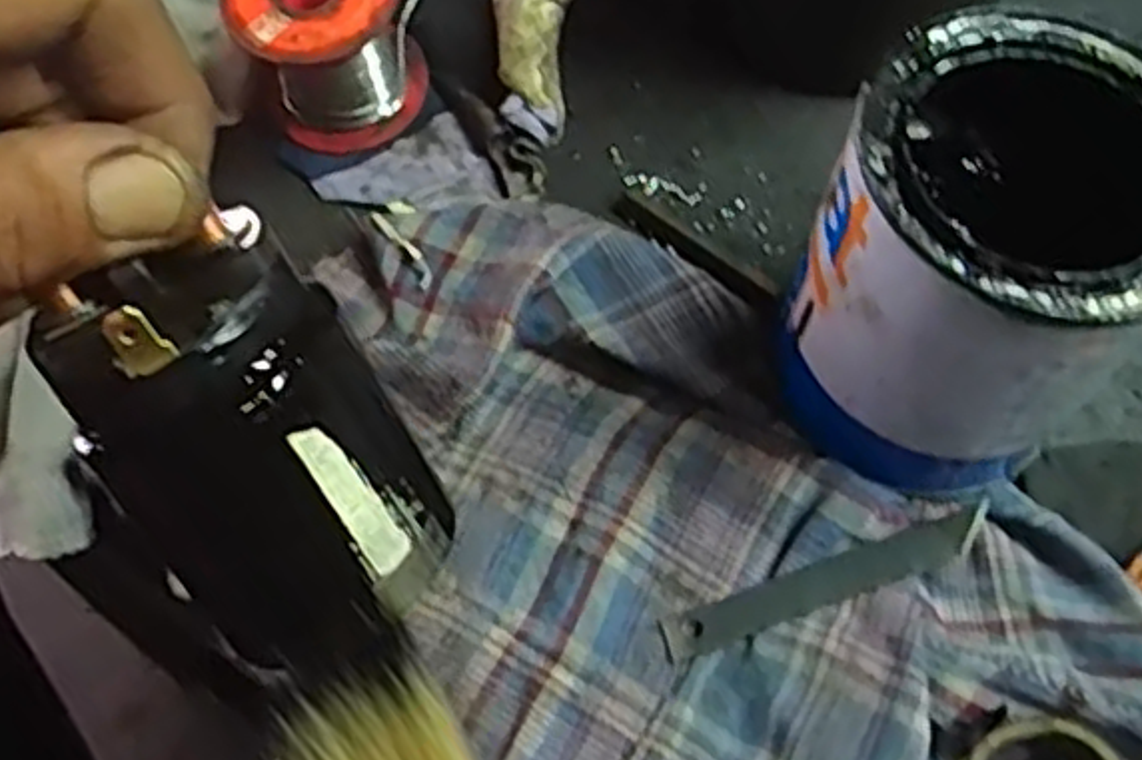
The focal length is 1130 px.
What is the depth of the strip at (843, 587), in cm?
29.9
